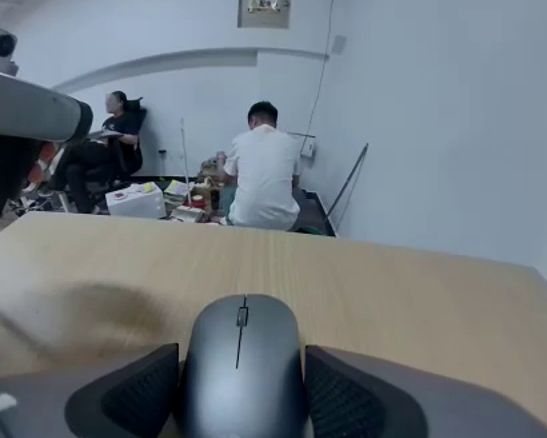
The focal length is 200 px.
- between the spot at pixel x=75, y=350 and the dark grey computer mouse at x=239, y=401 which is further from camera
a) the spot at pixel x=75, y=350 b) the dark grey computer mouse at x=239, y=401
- a)
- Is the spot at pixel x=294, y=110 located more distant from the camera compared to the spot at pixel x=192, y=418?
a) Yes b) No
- a)
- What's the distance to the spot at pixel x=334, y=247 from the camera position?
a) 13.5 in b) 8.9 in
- b)
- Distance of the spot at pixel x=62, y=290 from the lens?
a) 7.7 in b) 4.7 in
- b)
